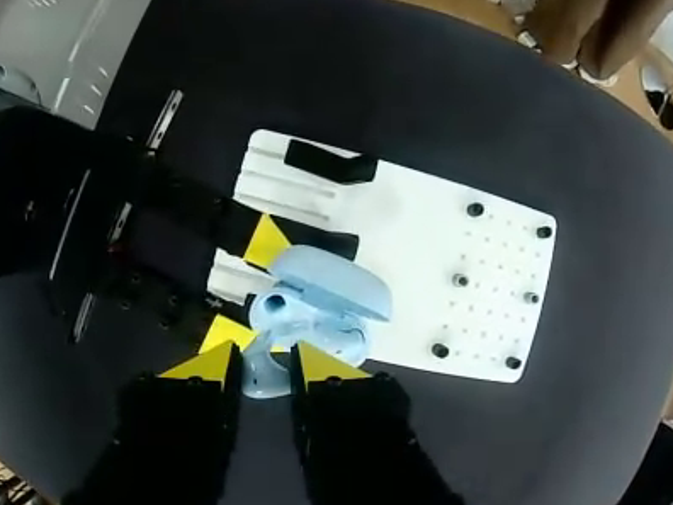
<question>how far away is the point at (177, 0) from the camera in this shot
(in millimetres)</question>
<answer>Approximately 282 mm.</answer>
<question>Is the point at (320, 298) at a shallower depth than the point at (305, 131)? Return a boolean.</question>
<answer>True</answer>
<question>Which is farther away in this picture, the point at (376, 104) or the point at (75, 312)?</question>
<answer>The point at (376, 104).</answer>
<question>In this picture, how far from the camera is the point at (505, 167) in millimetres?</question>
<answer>Approximately 307 mm.</answer>
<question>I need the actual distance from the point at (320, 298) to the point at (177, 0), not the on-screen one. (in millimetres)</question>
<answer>Approximately 353 mm.</answer>
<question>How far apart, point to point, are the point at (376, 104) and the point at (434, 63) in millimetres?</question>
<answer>Approximately 79 mm.</answer>
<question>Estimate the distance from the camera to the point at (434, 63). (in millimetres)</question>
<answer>Approximately 304 mm.</answer>
